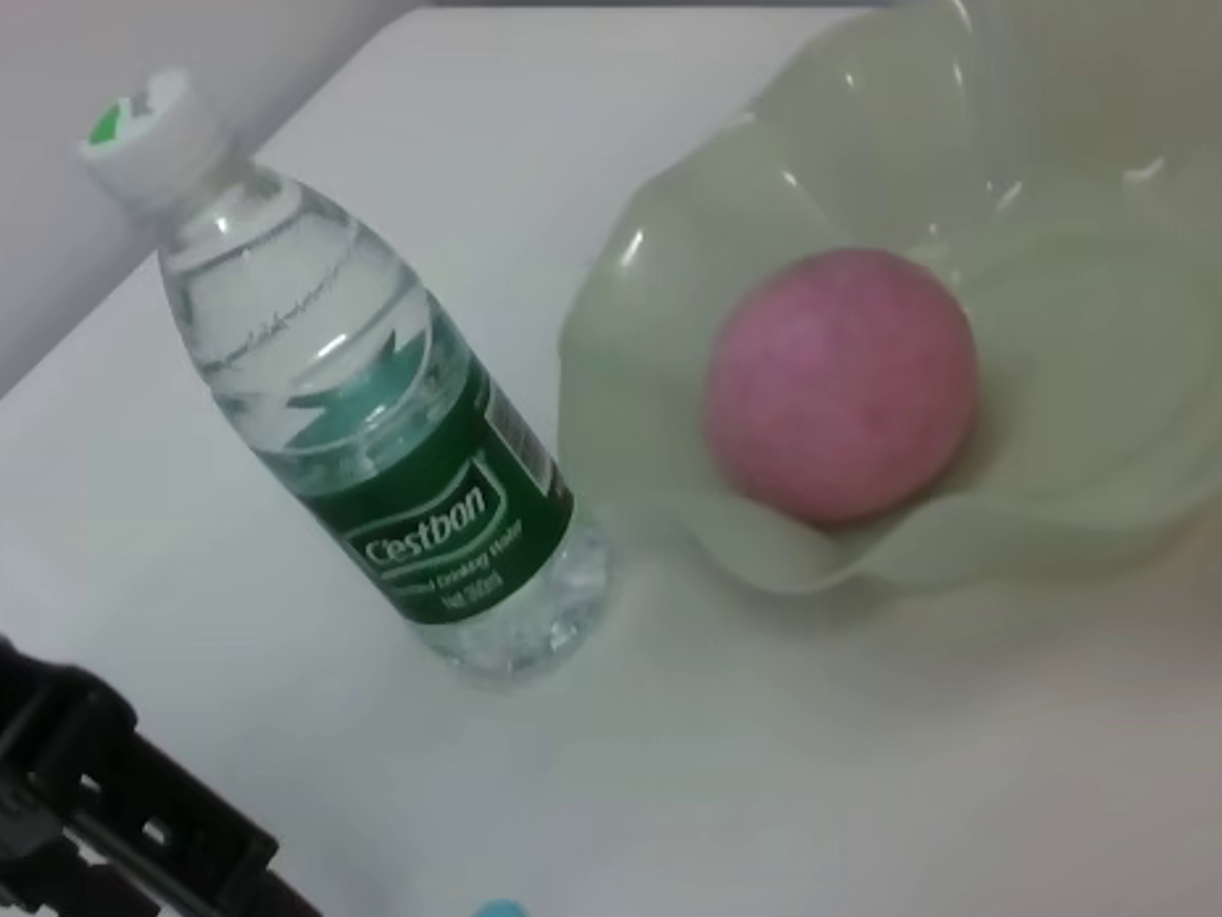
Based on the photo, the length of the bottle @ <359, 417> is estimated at 17.8 cm.
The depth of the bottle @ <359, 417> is 37.5 cm.
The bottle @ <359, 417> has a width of 5.8 cm.
